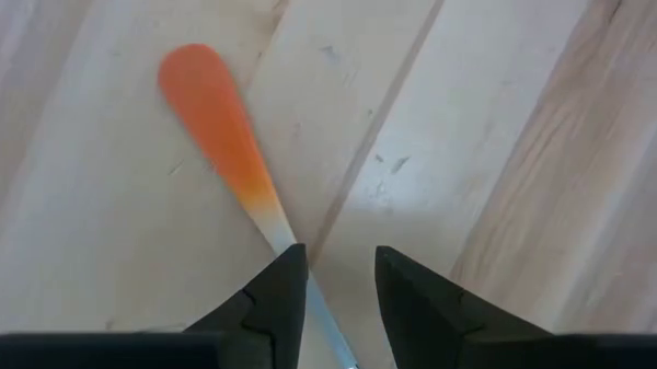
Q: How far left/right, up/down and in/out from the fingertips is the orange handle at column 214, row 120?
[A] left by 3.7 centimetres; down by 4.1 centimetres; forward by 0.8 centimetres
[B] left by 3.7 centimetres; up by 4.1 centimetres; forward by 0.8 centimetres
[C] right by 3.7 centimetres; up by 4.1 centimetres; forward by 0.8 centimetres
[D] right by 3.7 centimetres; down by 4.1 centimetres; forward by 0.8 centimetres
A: B
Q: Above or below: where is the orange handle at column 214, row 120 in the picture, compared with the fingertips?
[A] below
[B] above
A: B
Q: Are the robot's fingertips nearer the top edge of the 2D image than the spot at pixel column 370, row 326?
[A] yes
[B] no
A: A
